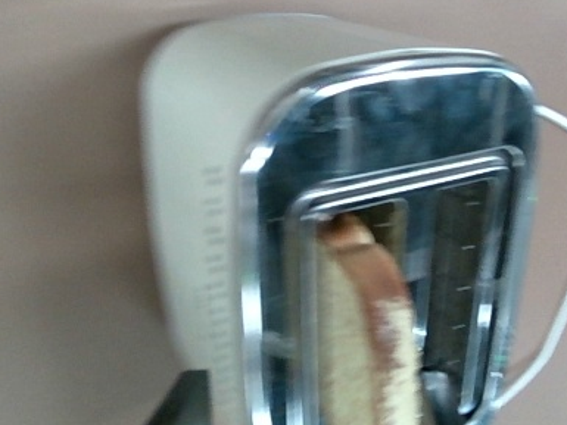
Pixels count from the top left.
Say how far the tool tip is from the brown bread at [364, 346].
A) 0.09 meters B) 0.03 meters C) 0.05 meters D) 0.02 meters
Answer:
C) 0.05 meters
Say how far the tool tip is from the cream-white toaster at [195, 177].
A) 0.08 meters B) 0.13 meters
Answer:
B) 0.13 meters
